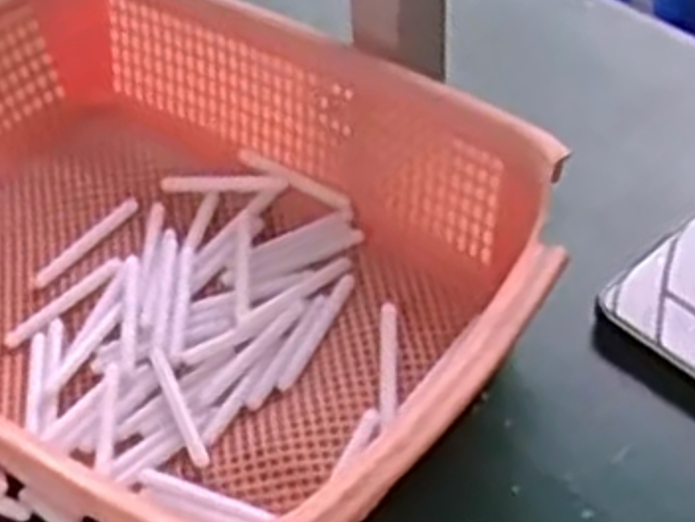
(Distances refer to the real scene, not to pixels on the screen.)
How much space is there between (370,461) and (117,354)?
0.489 ft

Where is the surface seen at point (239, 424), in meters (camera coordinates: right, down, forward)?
(-0.041, 0.062, 0.494)

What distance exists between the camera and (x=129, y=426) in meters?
0.491

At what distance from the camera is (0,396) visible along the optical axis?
50.7cm

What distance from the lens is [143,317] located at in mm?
521

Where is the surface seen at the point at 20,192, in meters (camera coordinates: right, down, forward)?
(-0.146, -0.030, 0.577)

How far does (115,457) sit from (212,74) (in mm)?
183

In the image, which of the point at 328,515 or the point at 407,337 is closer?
the point at 328,515

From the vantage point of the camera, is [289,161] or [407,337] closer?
[407,337]

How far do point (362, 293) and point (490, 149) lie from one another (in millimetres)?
80

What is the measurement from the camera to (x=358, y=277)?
534mm

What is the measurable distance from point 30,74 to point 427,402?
0.907 ft

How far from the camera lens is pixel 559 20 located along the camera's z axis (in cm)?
64.5

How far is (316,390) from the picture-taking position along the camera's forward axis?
1.641 feet

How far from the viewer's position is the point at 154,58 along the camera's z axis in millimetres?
587

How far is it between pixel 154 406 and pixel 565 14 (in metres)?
0.294

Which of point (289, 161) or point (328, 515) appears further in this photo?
point (289, 161)

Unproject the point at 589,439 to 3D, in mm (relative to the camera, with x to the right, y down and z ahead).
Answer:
(89, 66, 486)

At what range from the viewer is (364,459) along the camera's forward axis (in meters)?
0.402

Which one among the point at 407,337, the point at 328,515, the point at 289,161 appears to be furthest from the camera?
the point at 289,161

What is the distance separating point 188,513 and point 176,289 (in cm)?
10.4

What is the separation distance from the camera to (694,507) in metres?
0.463

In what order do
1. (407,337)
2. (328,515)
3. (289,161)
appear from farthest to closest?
1. (289,161)
2. (407,337)
3. (328,515)
